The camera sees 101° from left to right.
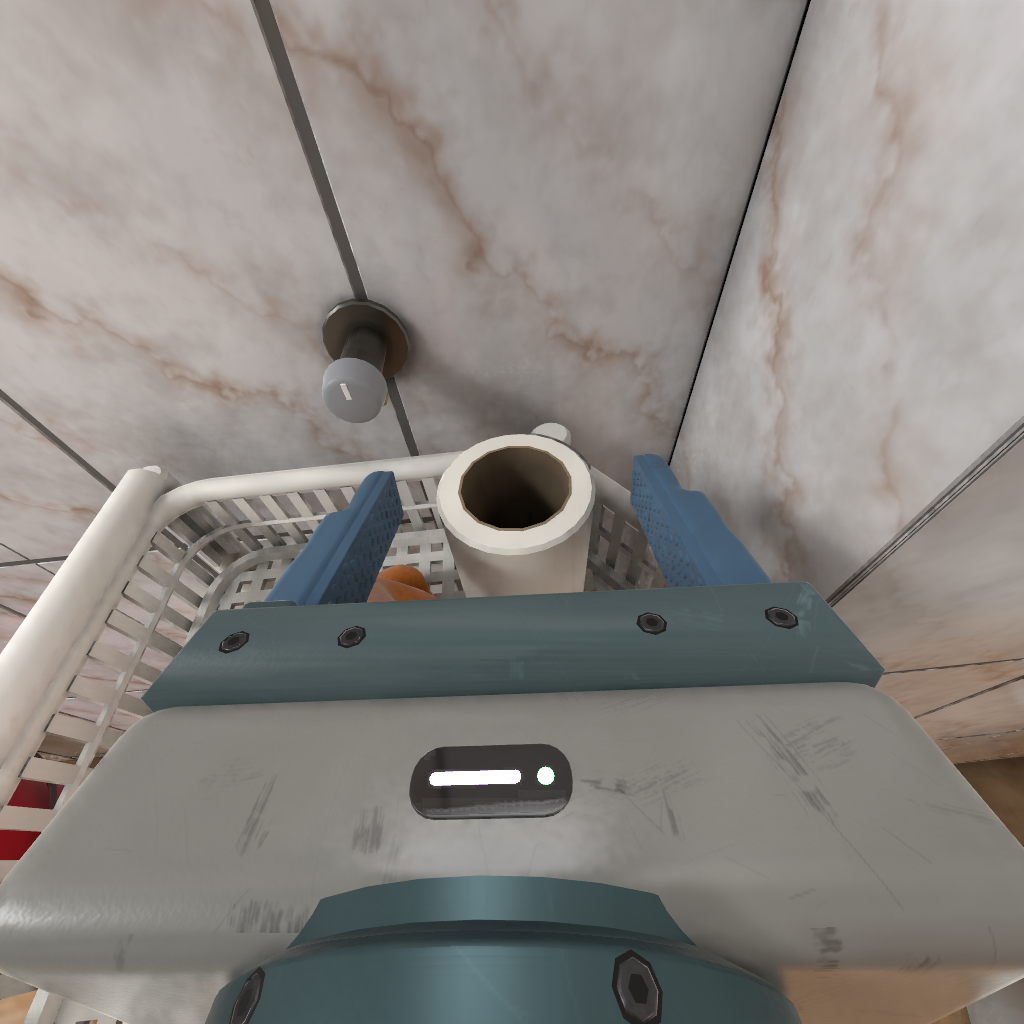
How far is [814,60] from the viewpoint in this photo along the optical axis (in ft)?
0.477

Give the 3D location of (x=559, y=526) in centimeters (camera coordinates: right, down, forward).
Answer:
(1.6, 0.5, 14.4)

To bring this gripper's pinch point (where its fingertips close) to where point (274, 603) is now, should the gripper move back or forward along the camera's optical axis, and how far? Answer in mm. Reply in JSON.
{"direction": "back", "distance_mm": 69}

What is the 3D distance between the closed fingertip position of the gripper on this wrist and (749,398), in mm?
129

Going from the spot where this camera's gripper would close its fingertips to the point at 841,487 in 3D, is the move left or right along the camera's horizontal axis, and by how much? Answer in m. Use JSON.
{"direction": "right", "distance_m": 0.119}

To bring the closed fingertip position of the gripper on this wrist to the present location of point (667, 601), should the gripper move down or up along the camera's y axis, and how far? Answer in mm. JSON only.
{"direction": "down", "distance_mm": 26}

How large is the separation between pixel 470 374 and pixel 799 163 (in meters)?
0.165

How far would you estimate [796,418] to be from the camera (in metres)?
0.173

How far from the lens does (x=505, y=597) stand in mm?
78

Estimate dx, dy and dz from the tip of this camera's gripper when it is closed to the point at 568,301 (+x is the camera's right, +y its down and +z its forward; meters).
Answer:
(0.028, -0.098, 0.054)

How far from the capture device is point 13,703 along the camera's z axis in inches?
6.31

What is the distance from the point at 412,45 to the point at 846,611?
10.34 inches

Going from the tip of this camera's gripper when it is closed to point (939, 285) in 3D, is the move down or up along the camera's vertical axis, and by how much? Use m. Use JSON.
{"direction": "up", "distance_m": 0.050}

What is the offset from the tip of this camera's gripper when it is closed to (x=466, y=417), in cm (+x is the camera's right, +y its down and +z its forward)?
(-3.0, -5.0, 10.5)

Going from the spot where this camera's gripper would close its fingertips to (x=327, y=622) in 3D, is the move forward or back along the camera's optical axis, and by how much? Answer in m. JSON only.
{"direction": "back", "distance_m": 0.088}

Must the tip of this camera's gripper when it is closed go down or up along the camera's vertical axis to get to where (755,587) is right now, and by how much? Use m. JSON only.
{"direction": "down", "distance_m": 0.023}

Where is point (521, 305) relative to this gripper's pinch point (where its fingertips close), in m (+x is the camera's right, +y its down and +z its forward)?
(0.004, -0.096, 0.053)

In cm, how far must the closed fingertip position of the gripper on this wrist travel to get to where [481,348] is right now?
10.8

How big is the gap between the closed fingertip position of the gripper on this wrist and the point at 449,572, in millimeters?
113

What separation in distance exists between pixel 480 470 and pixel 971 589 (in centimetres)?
19.6
